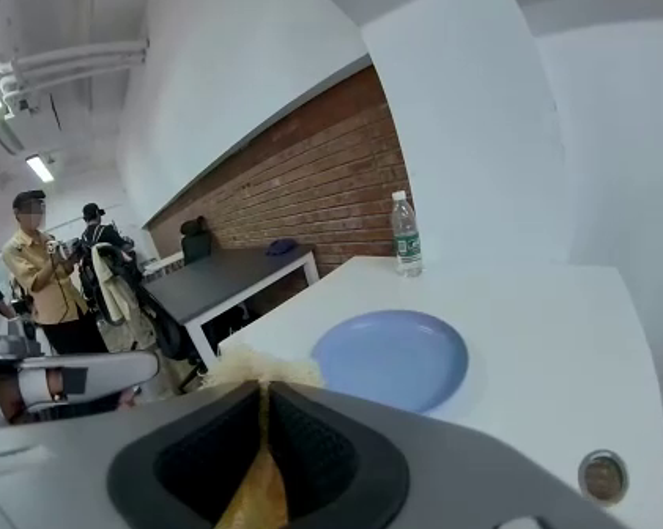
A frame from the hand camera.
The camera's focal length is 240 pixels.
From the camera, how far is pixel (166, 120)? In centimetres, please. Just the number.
147.8
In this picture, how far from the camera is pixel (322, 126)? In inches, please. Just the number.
38.2
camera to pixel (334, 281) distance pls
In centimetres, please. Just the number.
76.0
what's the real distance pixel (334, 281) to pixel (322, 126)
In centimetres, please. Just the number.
68.9
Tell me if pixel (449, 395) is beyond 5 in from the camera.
yes
